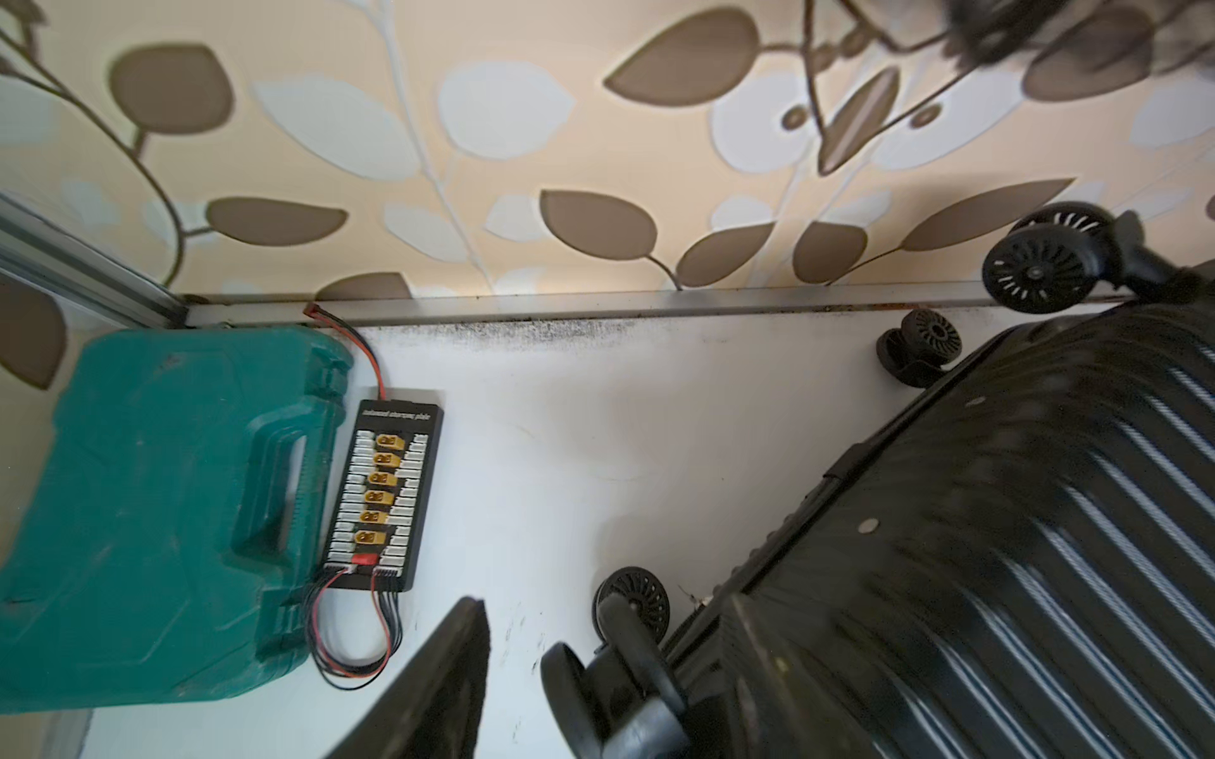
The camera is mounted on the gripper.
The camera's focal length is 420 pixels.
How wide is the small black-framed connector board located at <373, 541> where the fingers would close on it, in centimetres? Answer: 7.1 cm.
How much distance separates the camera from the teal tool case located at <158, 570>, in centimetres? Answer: 28.0 cm.
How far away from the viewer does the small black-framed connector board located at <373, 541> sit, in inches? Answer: 12.7 in.
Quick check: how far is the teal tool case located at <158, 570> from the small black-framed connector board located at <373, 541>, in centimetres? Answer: 12.7 cm.
